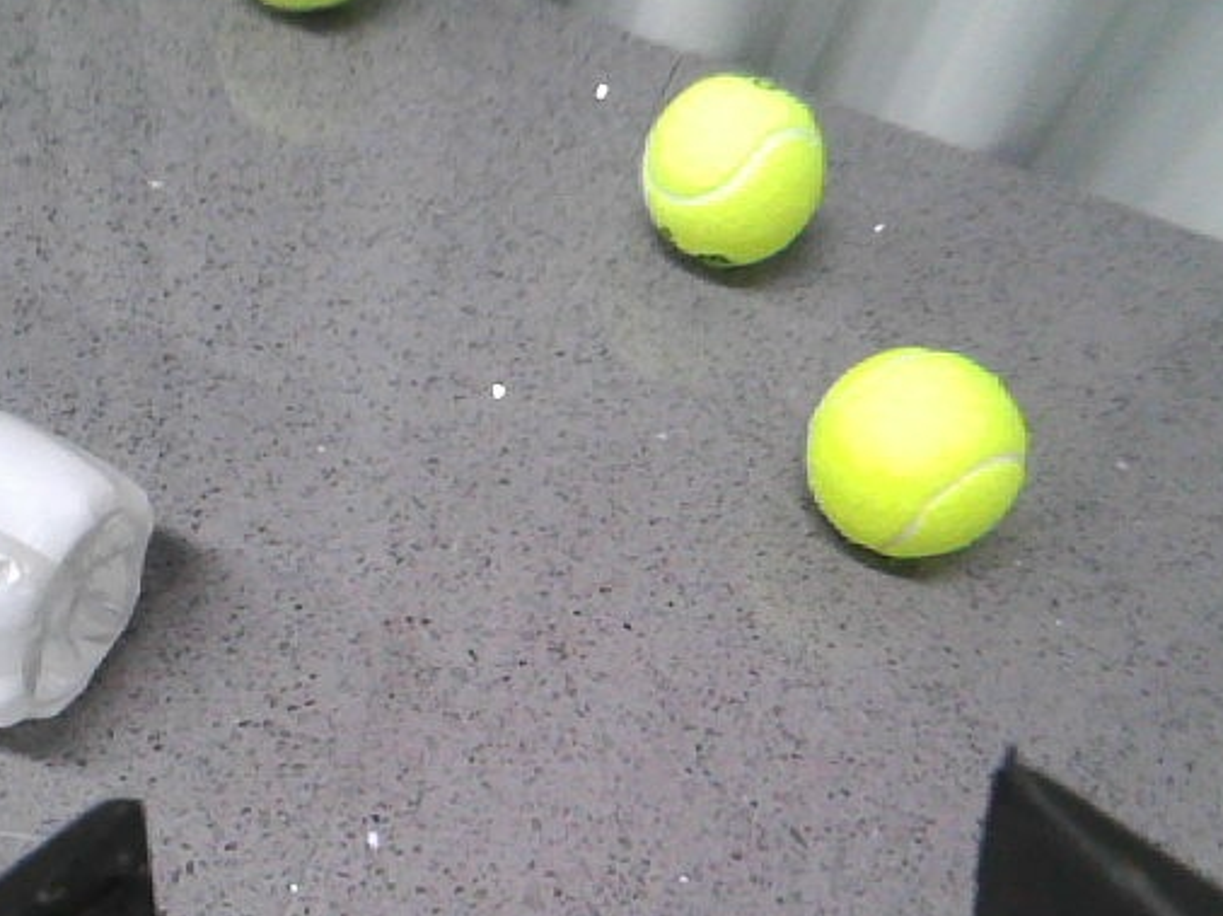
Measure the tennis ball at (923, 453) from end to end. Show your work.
Physical size ≈ 6.5 cm
Edges: (808, 453), (1026, 453)
Size in the image = 1026 − 808 = 218 px
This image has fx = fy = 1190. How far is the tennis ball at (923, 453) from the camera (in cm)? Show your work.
Distance = focal length × physical size ÷ size in the image = 1190 × 6.5 ÷ 218 = 35.5 cm
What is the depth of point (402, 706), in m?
0.34
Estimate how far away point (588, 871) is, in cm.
32.0
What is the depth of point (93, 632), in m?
0.31
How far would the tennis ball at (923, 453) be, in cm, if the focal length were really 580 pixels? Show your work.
Distance = focal length × physical size ÷ size in the image = 580 × 6.5 ÷ 218 = 17.3 cm
